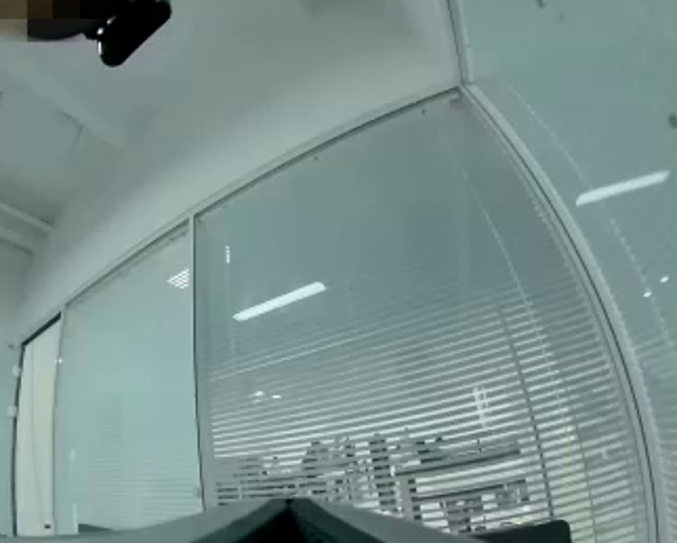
Seen from the camera, the spot at (x=362, y=169) lies at a depth of 1.14 metres.
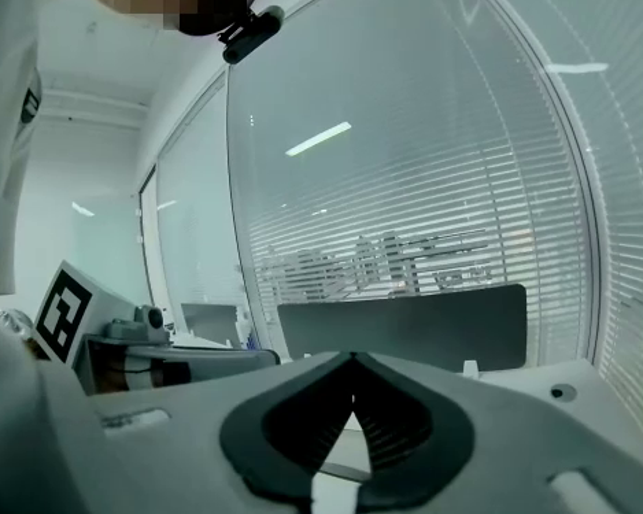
Seen from the camera, the spot at (x=424, y=274) lies at a depth of 0.51 metres.
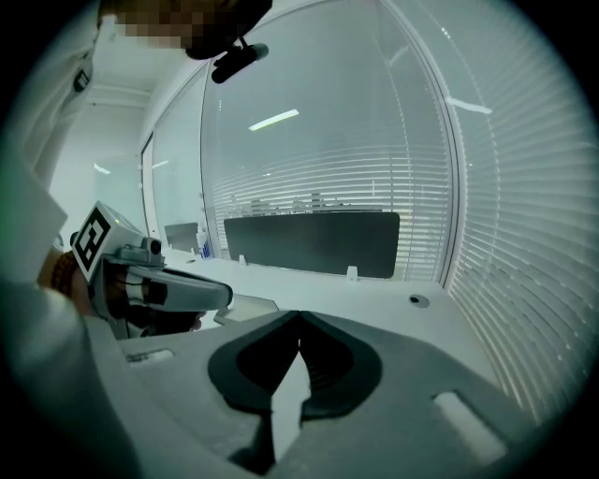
Seen from the camera, the spot at (x=320, y=277) lies at a depth of 0.56 metres.
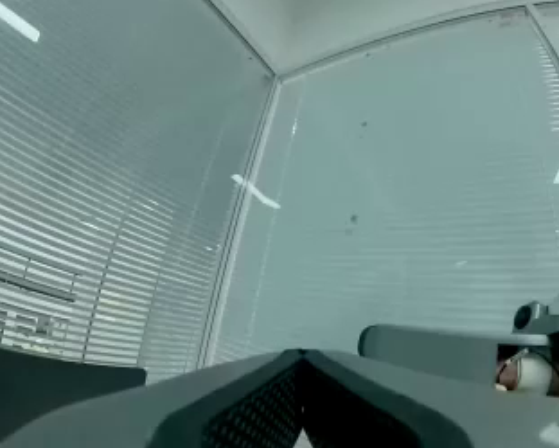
Seen from the camera, the spot at (x=223, y=353) lies at a depth of 0.85 metres.
